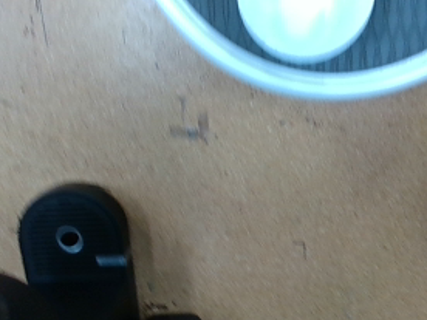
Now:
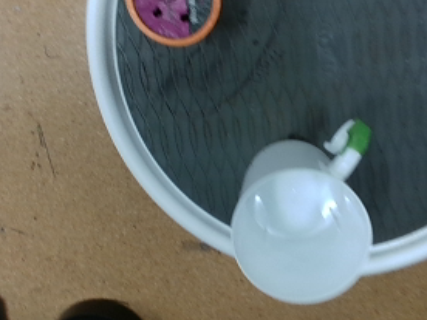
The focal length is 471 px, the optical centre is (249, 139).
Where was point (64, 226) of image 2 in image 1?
[51, 100]
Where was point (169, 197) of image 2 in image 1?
[171, 0]
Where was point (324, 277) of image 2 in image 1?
[324, 38]
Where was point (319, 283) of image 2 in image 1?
[319, 43]
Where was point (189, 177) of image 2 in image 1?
out of view
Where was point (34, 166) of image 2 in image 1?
[27, 32]
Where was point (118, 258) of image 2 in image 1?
[103, 140]
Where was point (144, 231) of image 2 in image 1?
[133, 112]
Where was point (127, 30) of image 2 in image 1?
out of view
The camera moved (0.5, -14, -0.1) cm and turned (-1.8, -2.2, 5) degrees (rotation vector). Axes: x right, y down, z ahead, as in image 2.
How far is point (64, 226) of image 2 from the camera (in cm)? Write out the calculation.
Same point in image 1: (51, 100)
Lens distortion: small
With the camera's turn undone = (51, 100) rotated by (1.8, 2.2, -5) degrees = (68, 102)
Parallax in y = 102 - 226 = -124 px
Pixels from centre = 102 - 139 = -37 px
Depth = (focal length · move down - pixels from centre · move ahead) / parallax = (471 · (-14) - (-37) · (-0.1)) / (-124) = (-6594 - 3.7) / (-124) = -6597.7 / (-124) = 53.2 cm
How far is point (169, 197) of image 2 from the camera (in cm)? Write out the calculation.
Same point in image 1: (171, 0)
Lens distortion: small
With the camera's turn undone = (171, 0) rotated by (1.8, 2.2, -5) degrees = (176, -9)
Parallax in y = -9 - 197 = -206 px
Pixels from centre = -9 - 139 = -148 px
Depth = (focal length · move down - pixels from centre · move ahead) / parallax = (471 · (-14) - (-148) · (-0.1)) / (-206) = (-6594 - 14.8) / (-206) = -6608.8 / (-206) = 32.1 cm
